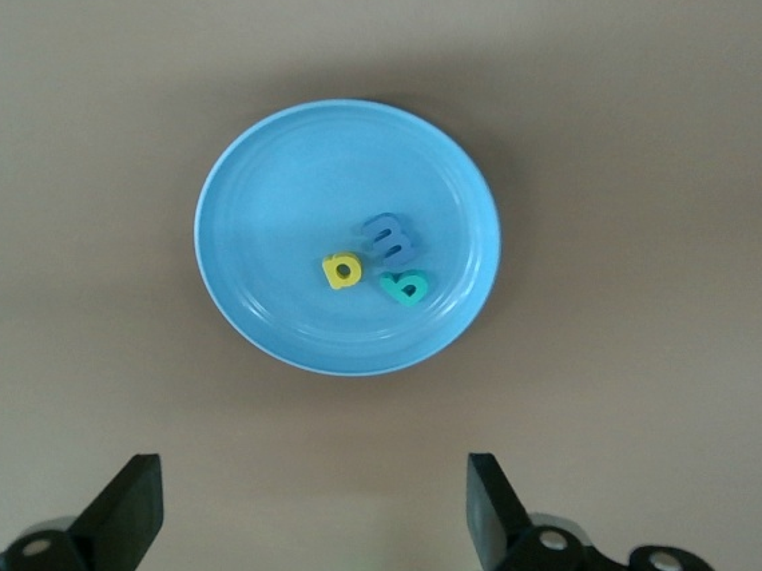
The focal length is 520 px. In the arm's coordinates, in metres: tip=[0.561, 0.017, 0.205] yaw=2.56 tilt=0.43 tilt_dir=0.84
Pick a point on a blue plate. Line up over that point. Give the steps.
Blue plate: pixel (289, 197)
Where the gripper would land: (352, 212)
Gap right in the picture: about -0.040 m
Gap up in the picture: about 0.011 m
Picture right, in the arm's axes = (cos(yaw), sin(yaw)) = (cos(2.56), sin(2.56)) = (-0.836, 0.549)
Picture up, in the arm's axes = (-sin(yaw), cos(yaw)) = (-0.549, -0.836)
Move = gap right * picture right + gap up * picture up = -0.040 * (-0.836, 0.549) + 0.011 * (-0.549, -0.836) = (0.027, -0.031) m
Goal = tip + move = (0.561, 0.017) + (0.027, -0.031) = (0.588, -0.014) m
Distance to move = sqrt(0.027^2 + (-0.031)^2) = 0.041 m
Lined up to begin with (within 0.02 m)? 0.041 >= 0.02, so no
